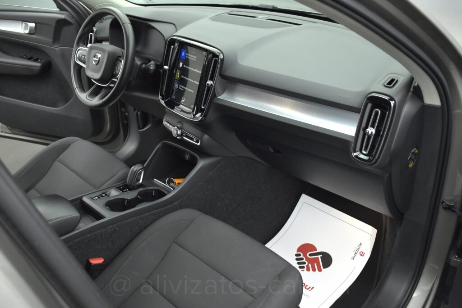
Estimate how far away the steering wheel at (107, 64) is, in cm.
157.2
